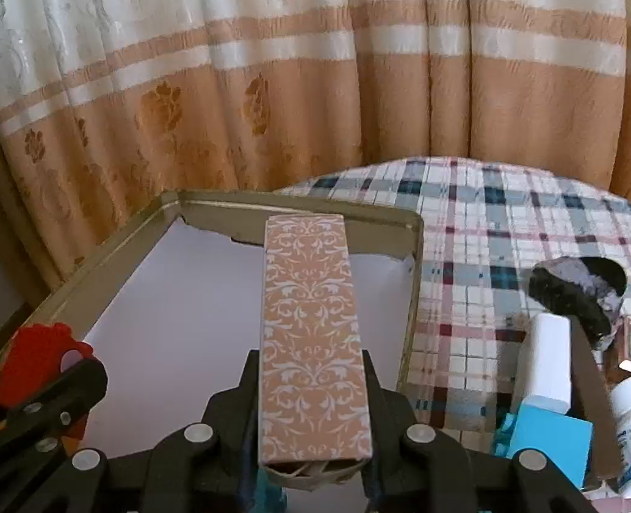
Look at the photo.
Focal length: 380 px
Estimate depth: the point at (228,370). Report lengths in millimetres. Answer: 194 mm
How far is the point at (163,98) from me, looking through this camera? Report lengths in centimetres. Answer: 51.7 cm
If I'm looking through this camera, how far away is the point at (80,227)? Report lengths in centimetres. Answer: 76.2 cm
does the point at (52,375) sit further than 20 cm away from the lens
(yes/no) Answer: no
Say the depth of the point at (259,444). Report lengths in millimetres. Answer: 73 mm
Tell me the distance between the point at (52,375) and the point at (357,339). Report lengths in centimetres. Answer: 11.7 cm
